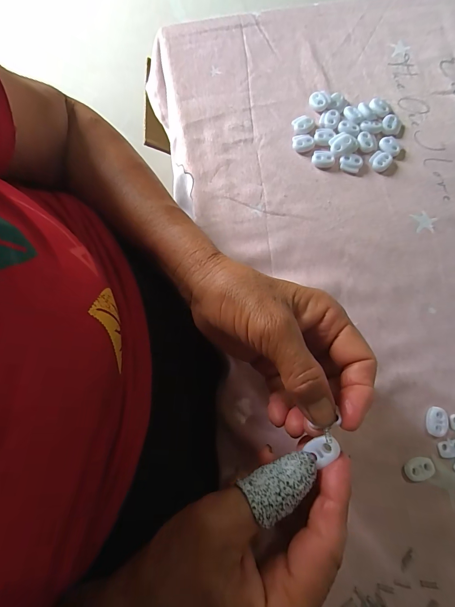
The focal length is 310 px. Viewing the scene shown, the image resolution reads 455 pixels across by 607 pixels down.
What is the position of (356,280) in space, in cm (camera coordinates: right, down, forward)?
(11.5, -2.1, 27.7)

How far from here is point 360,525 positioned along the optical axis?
8.99 inches

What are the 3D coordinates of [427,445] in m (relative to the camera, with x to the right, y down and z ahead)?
(0.157, 0.111, 0.244)

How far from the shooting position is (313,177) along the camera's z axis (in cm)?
30.1

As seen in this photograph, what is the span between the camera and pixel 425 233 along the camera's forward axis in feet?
0.951

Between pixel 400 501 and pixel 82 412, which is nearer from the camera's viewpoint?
pixel 82 412

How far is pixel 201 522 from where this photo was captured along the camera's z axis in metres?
0.155

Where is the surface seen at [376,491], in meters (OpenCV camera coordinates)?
(0.113, 0.142, 0.234)

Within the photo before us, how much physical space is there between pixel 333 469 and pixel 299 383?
50 mm

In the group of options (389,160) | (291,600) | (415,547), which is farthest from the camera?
(389,160)

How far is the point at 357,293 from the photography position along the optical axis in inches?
10.78

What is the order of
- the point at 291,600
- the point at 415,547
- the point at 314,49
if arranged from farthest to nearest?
the point at 314,49
the point at 415,547
the point at 291,600

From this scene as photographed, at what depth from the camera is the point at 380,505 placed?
0.232 meters

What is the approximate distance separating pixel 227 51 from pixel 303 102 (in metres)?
0.101

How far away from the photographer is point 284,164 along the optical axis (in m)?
0.305

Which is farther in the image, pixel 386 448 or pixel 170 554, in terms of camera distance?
pixel 386 448

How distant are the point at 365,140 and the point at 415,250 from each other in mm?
120

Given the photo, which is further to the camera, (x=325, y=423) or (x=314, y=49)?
(x=314, y=49)

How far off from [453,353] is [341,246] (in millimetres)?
130

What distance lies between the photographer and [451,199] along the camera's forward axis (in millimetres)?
299

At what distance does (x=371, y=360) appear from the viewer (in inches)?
7.16

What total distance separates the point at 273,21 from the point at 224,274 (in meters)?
0.341

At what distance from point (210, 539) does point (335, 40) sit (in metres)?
0.470
